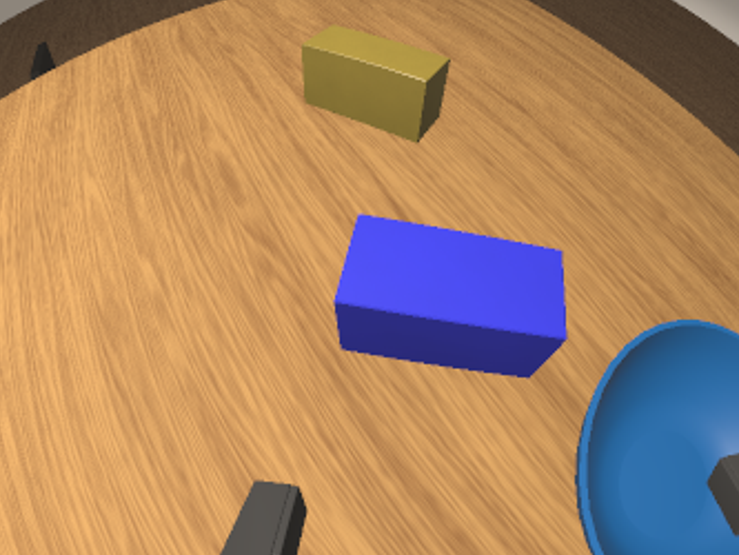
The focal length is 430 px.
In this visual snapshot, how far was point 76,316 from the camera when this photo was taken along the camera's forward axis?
0.211 m

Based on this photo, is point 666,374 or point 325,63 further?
point 325,63

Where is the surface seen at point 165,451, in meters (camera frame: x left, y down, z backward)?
(0.097, 0.079, -0.176)

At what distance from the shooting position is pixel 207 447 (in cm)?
17.8

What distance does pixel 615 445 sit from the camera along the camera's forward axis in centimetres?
17.0

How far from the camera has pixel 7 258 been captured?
0.760 feet

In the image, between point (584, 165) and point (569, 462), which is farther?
point (584, 165)

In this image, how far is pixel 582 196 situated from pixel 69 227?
13.66 inches

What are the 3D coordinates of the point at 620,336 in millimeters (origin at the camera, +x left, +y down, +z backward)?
(-136, 33, -206)

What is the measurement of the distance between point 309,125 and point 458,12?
26.0 centimetres

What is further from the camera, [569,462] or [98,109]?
[98,109]

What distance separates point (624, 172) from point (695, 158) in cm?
10.3

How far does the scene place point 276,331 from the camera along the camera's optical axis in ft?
0.685

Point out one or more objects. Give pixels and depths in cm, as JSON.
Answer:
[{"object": "bowl", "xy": [666, 467], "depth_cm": 16.2}, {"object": "block", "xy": [449, 298], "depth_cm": 16.4}]

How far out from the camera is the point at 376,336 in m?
0.183

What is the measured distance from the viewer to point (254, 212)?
0.249 m

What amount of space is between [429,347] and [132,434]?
149 millimetres

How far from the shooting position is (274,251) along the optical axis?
0.767 feet
